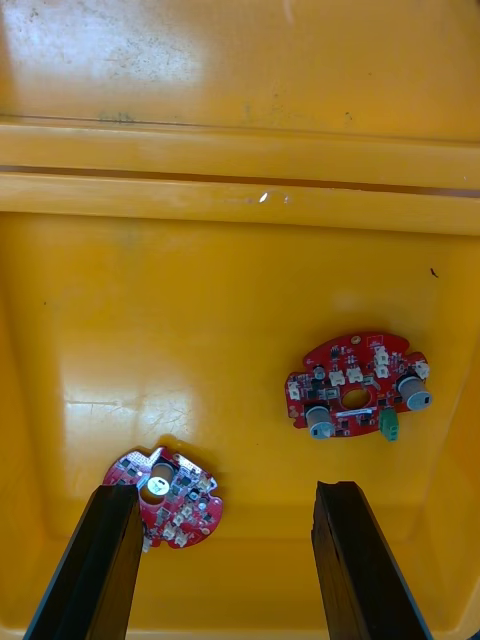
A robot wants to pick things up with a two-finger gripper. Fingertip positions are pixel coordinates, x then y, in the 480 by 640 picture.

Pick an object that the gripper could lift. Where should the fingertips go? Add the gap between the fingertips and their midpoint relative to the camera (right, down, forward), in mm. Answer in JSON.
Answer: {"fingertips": [[378, 435], [390, 318]], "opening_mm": 90, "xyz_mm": [101, 47, 258]}

